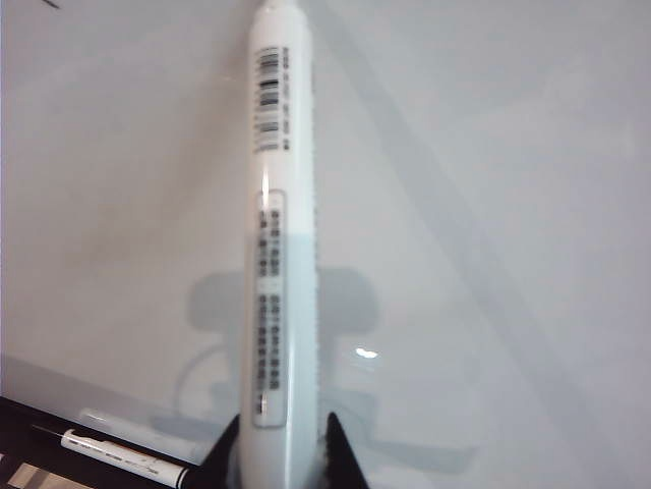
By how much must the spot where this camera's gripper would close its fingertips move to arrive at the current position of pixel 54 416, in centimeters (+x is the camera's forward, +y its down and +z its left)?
(28.7, 10.5, 21.9)

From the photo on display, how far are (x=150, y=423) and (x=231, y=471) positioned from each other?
29.2 centimetres

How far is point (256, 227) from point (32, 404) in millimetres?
392

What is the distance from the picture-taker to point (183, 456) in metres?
0.354

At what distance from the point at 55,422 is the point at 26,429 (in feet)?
0.083

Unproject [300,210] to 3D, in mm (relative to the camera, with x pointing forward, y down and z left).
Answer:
(102, -7, 7)

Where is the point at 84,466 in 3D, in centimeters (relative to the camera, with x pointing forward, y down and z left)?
(36.9, 17.7, 19.6)

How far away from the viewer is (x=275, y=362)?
0.292 ft

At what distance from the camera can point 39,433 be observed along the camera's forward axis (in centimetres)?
37.8

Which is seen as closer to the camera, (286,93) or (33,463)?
(286,93)

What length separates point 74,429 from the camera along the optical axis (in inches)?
14.80

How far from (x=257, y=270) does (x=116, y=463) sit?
349 mm

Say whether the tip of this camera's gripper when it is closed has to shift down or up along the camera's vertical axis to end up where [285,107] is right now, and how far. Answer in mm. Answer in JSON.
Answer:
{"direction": "up", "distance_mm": 69}

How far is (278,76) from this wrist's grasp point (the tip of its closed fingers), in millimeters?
78

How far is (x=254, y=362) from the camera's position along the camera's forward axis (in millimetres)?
89

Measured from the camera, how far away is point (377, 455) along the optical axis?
265 millimetres

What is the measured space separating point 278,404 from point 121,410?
29.7 cm

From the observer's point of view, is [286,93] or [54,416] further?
[54,416]

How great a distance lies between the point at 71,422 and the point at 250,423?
14.64 inches

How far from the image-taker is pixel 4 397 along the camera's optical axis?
392 millimetres

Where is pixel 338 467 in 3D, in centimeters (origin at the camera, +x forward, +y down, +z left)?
(8.2, 3.9, -0.1)

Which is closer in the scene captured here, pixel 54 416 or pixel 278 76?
pixel 278 76

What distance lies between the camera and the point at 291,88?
0.113 metres

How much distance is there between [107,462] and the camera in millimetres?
364
